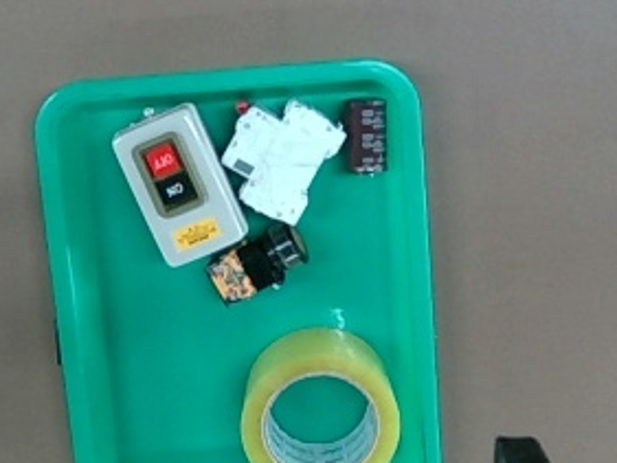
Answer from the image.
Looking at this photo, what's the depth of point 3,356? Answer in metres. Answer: about 0.641 meters
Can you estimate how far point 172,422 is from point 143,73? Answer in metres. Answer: about 0.263 meters
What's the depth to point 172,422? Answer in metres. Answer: about 0.659 meters
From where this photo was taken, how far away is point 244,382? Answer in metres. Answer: about 0.653 meters
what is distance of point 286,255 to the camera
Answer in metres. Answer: about 0.599 meters
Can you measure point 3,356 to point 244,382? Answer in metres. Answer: about 0.180 meters
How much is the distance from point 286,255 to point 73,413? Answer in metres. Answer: about 0.194 meters
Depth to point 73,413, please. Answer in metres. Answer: about 0.629 meters
